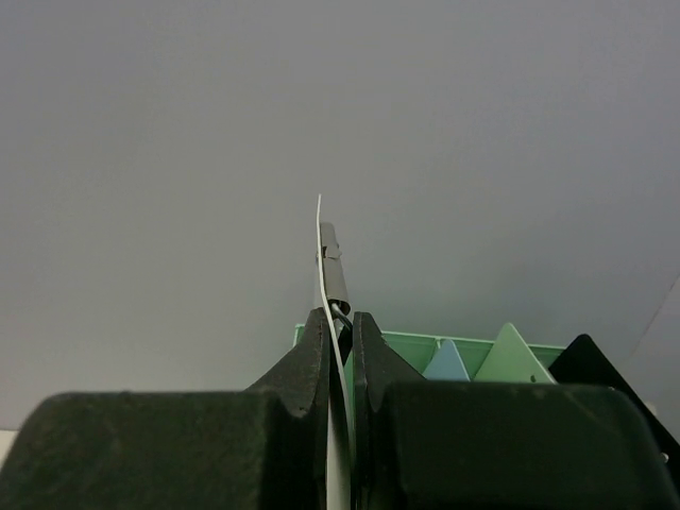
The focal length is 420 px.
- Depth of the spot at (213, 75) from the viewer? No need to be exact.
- The depth is 0.38 metres.
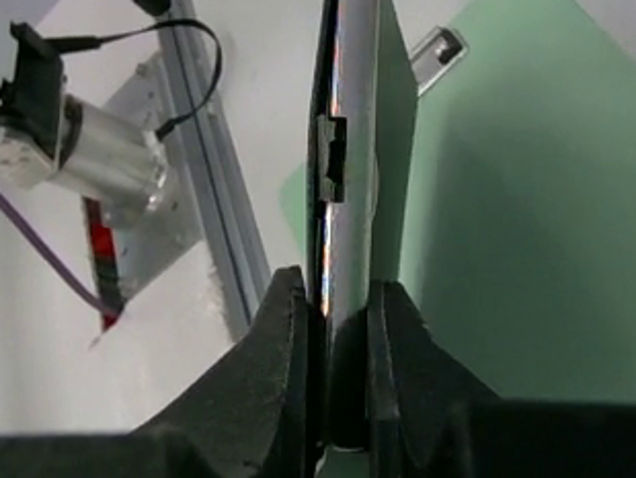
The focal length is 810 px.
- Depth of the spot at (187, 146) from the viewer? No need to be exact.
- The depth is 0.61 metres.
